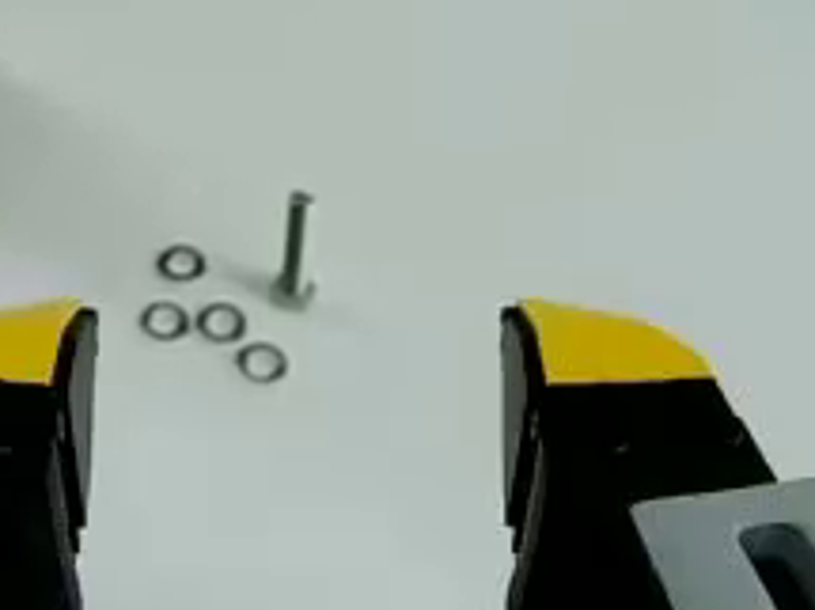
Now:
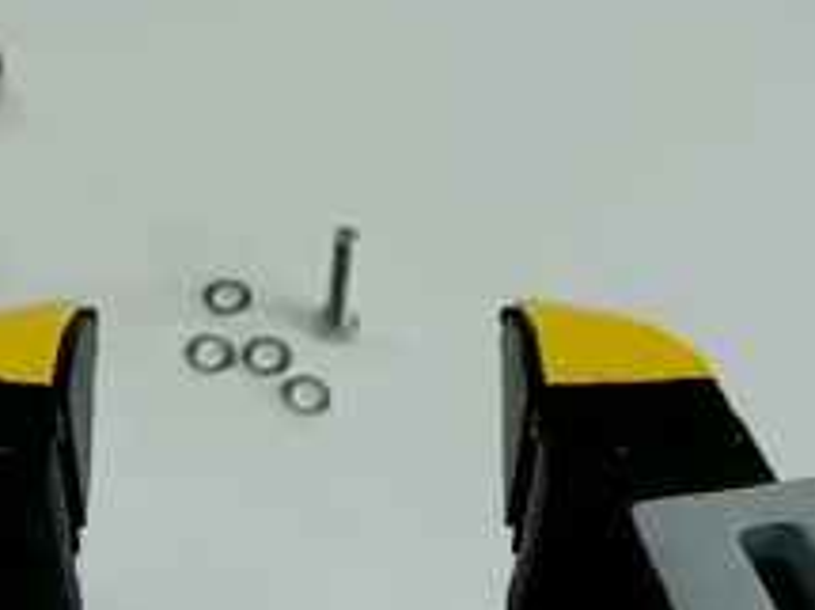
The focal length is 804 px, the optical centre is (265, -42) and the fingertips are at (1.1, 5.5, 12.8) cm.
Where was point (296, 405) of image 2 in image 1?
[252, 372]
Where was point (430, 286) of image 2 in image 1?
[390, 255]
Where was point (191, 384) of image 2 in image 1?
[146, 352]
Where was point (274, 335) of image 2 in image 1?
[228, 301]
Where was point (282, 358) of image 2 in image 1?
[236, 324]
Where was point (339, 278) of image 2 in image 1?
[293, 243]
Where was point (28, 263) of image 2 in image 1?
out of view
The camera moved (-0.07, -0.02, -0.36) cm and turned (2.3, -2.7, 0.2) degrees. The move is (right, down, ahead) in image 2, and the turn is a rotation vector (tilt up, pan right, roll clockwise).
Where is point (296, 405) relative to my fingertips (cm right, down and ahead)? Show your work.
In image 1: (252, 372)
Lens distortion: too large to triangulate
Estimated depth ≈ 26.1 cm
Right of the camera ≈ 1.1 cm
Down from the camera ≈ 16.3 cm
Offset = (right, down, depth) − fingertips = (1.1, 16.3, 26.1) − (1.1, 5.5, 12.8) = (0.0, 10.8, 13.3) cm
Between the fingers? no
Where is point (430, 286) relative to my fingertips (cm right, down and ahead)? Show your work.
In image 1: (390, 255)
Lens distortion: too large to triangulate
Estimated depth ≈ 30.8 cm
Right of the camera ≈ 6.8 cm
Down from the camera ≈ 13.6 cm
Offset = (right, down, depth) − fingertips = (6.8, 13.6, 30.8) − (1.1, 5.5, 12.8) = (5.7, 8.1, 18.0) cm
Between the fingers? no
